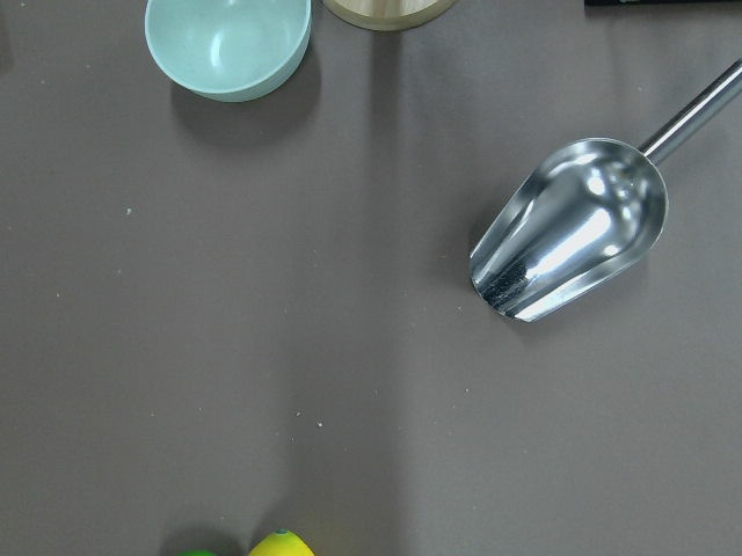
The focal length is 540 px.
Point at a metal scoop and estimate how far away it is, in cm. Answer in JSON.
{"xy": [586, 214], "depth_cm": 39.4}
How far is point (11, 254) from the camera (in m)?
0.478
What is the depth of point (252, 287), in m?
0.445
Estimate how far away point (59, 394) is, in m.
0.454
